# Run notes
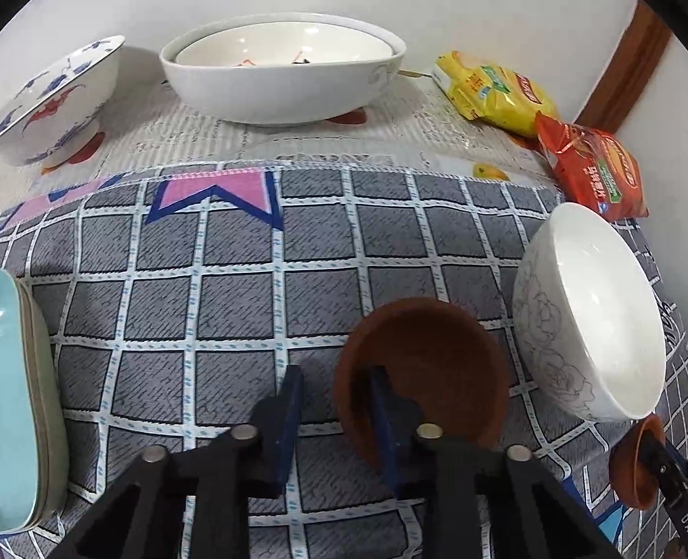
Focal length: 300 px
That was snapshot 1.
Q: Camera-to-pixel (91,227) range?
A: The depth is 0.131 metres.
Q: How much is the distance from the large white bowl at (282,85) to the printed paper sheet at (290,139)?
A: They're about 0.049 metres apart.
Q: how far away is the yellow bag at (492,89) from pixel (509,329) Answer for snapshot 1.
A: About 0.231 metres apart.
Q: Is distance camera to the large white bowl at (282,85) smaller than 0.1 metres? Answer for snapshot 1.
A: no
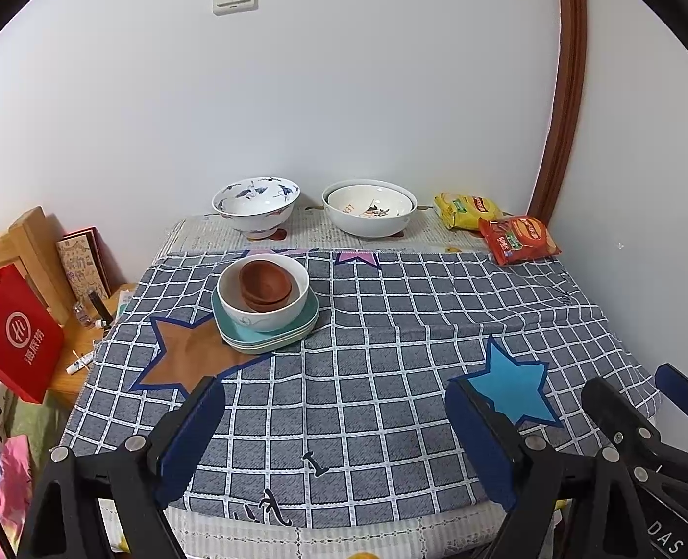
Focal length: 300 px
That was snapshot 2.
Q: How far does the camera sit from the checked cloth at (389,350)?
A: 0.389 metres or so.
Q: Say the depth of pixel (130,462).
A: About 0.056 metres from the camera.
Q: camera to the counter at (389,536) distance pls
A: Around 0.214 metres.
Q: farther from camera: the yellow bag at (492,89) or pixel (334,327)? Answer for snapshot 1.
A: The yellow bag at (492,89), it's more distant.
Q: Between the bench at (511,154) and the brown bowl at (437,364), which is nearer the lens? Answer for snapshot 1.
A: Going with the brown bowl.
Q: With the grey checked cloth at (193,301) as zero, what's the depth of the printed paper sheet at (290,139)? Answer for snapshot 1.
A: The printed paper sheet at (290,139) sits 0.060 metres further back.
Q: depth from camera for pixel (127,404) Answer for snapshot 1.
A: Looks like 0.102 metres.
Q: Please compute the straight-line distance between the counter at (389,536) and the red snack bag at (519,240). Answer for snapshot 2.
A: My estimate is 0.572 metres.
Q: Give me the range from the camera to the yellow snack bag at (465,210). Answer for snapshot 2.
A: About 0.633 metres from the camera.
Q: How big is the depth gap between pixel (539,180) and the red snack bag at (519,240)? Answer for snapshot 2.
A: Something like 0.167 metres.
